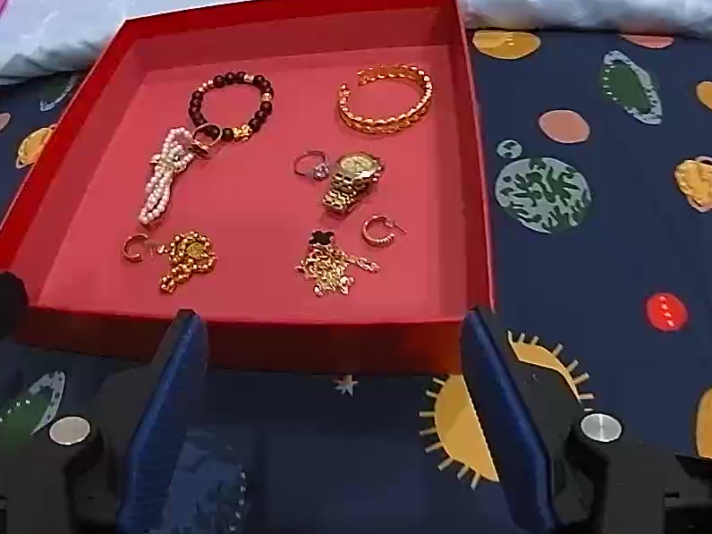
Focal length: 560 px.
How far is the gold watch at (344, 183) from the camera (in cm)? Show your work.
Actual size: about 3.7 cm
Endpoints: (324, 206), (371, 155)
Size in the image = sqrt((371 - 324)^2 + (206 - 155)^2) = 69 px
Distance = focal length * actual size / size in the image = 560 * 3.7 / 69 = 30.0 cm
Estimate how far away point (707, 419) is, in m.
0.18
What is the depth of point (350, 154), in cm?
29.6
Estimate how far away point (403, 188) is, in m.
0.29
